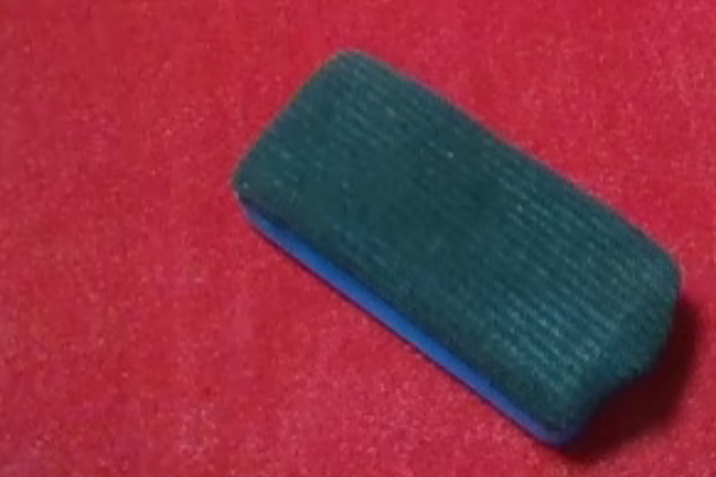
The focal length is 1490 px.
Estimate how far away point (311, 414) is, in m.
0.38
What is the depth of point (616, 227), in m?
0.38
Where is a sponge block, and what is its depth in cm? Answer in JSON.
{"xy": [458, 244], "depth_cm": 37.2}
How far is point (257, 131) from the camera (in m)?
0.42
